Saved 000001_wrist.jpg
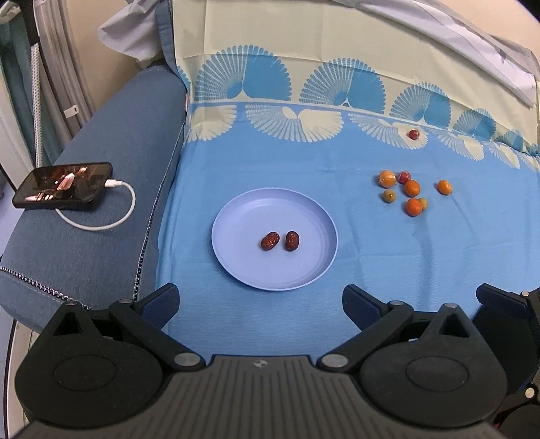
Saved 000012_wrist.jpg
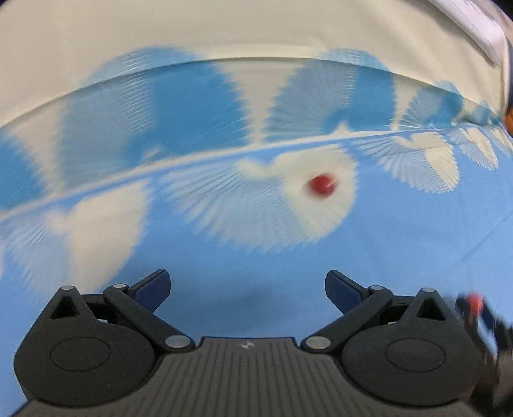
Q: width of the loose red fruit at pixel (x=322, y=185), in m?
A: 0.037 metres
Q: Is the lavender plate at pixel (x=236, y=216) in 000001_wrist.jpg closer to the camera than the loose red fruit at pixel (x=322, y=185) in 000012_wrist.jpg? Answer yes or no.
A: No
